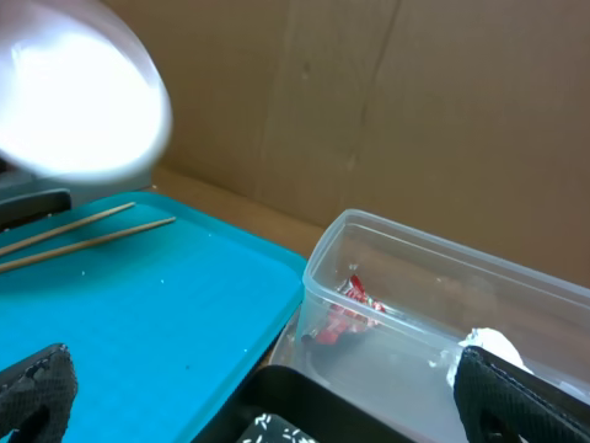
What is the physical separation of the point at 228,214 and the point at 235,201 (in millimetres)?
58

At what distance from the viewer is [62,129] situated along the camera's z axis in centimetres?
34.2

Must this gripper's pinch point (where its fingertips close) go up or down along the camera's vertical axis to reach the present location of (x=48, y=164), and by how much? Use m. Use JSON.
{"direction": "up", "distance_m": 0.084}

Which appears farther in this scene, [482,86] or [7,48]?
[482,86]

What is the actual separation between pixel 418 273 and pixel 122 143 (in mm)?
335

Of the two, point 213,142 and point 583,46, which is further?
point 213,142

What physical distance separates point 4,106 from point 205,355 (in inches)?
10.74

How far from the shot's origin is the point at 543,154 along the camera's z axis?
51.9cm

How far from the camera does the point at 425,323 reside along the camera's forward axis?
460 millimetres

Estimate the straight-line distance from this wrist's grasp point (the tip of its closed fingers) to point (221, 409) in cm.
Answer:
19.7

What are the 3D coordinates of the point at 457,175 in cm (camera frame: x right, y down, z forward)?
(22.1, -6.3, 56.3)

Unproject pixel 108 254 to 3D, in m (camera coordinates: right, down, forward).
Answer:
(-0.210, 0.037, 0.432)

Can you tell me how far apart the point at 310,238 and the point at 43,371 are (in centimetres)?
54.3

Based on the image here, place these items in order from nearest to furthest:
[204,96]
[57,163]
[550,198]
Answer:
1. [57,163]
2. [550,198]
3. [204,96]

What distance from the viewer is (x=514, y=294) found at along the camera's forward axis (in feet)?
1.399

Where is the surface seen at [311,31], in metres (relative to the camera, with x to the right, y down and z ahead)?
(0.023, -0.271, 0.569)

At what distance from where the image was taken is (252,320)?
1.303 ft

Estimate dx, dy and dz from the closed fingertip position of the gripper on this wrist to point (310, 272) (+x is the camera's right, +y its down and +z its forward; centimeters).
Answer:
(1.9, 0.5, 21.9)

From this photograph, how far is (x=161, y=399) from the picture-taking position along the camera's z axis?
29.0cm

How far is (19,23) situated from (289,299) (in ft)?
1.204

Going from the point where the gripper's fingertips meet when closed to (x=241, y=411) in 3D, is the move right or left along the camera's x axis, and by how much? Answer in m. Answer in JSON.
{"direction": "left", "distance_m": 0.030}

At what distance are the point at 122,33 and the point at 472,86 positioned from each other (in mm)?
420

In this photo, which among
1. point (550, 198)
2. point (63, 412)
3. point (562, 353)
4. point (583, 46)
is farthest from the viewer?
point (550, 198)

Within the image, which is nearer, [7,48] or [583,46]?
[7,48]

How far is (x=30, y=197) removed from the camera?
44.1cm

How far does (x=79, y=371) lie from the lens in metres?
0.291

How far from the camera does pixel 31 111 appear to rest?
1.078 ft
